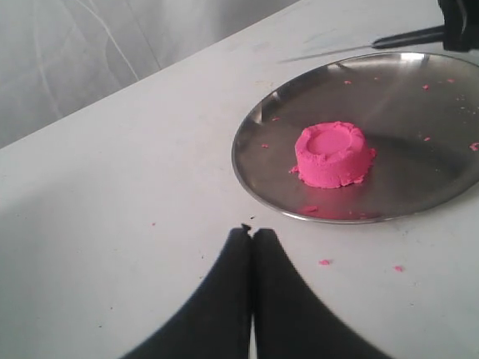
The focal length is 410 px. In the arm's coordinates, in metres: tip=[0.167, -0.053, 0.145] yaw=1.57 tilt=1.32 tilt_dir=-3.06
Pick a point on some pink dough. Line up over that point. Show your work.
Pink dough: at (334, 152)
Spot straight below the gripper: below the image
Error right in the image ≈ 0.038 m
Error up in the image ≈ 0.204 m
Image right, in the arm's axes = (cos(yaw), sin(yaw)) = (cos(1.57), sin(1.57)) = (0.001, 1.000)
Image up, in the arm's axes = (-sin(yaw), cos(yaw)) = (-1.000, 0.001)
Move = error right * image right + error up * image up = 0.038 * (0.001, 1.000) + 0.204 * (-1.000, 0.001) = (-0.204, 0.038) m
Goal = tip + move = (0.167, -0.053) + (-0.204, 0.038) = (-0.037, -0.015) m
Distance to move = sqrt((-0.204)^2 + 0.038^2) = 0.208 m
Already lined up (within 0.02 m)? 0.208 >= 0.02, so no
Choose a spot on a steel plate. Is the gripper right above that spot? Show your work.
Steel plate: at (416, 108)
Spot straight below the gripper: below the image
Error right in the image ≈ 0.127 m
Error up in the image ≈ 0.276 m
Image right, in the arm's axes = (cos(yaw), sin(yaw)) = (cos(1.57), sin(1.57)) = (0.001, 1.000)
Image up, in the arm's axes = (-sin(yaw), cos(yaw)) = (-1.000, 0.001)
Move = error right * image right + error up * image up = 0.127 * (0.001, 1.000) + 0.276 * (-1.000, 0.001) = (-0.276, 0.127) m
Goal = tip + move = (0.167, -0.053) + (-0.276, 0.127) = (-0.109, 0.074) m
Distance to move = sqrt((-0.276)^2 + 0.127^2) = 0.304 m
Lined up (within 0.02 m)? 0.304 >= 0.02, so no
